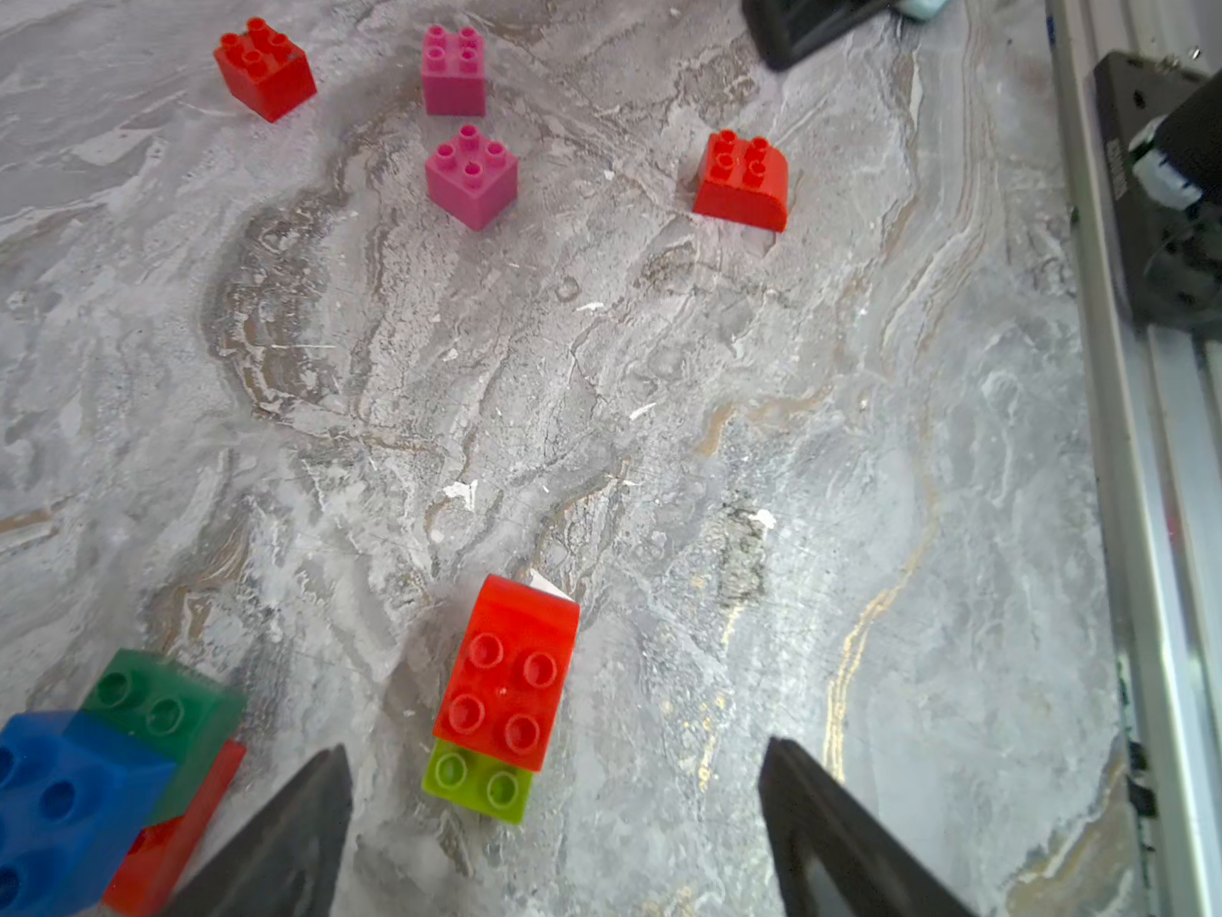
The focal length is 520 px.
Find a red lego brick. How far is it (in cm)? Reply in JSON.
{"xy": [501, 704], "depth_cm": 14.5}
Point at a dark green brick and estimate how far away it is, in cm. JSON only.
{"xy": [151, 697], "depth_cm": 14.2}
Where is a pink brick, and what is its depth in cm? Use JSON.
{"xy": [470, 168], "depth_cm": 23.5}
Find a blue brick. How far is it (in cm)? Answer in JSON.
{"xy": [28, 841], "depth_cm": 11.1}
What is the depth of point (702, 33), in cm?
31.6
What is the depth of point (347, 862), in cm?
16.1
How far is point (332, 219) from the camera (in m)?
0.245
